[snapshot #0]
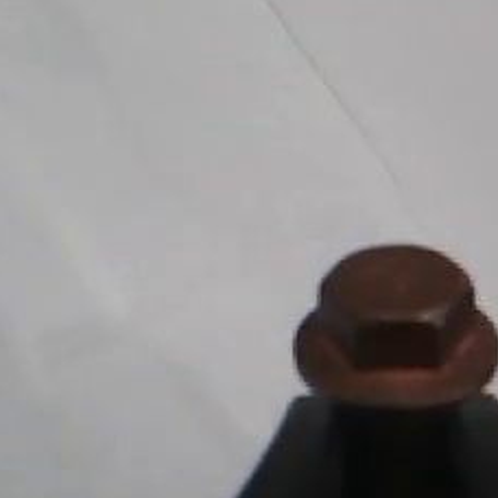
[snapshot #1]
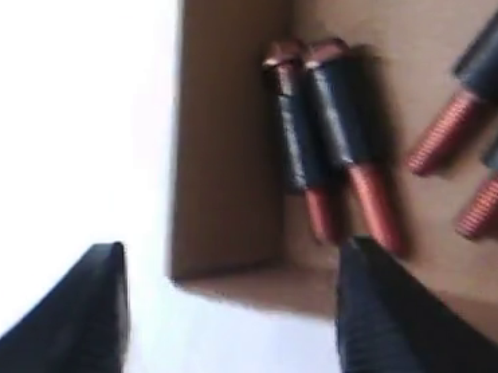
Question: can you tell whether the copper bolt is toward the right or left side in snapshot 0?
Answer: right

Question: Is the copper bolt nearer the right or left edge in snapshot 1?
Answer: right

